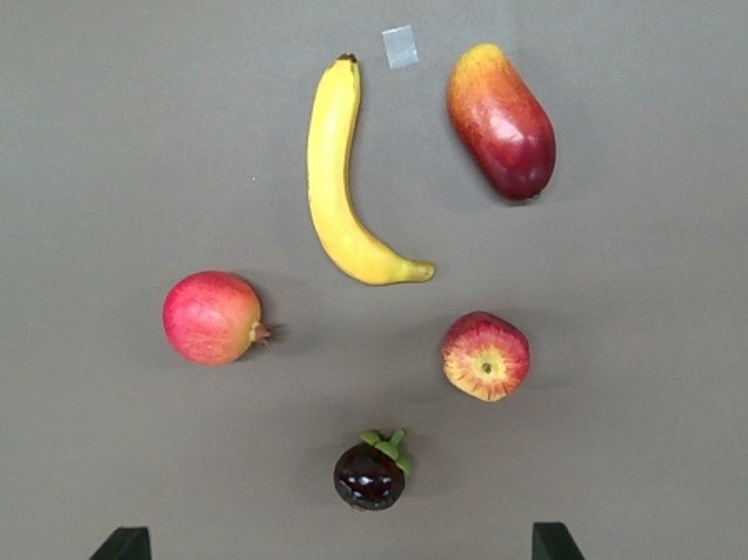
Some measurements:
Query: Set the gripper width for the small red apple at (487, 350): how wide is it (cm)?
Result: 7.1 cm
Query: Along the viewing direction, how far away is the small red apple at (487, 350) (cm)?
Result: 50.4 cm
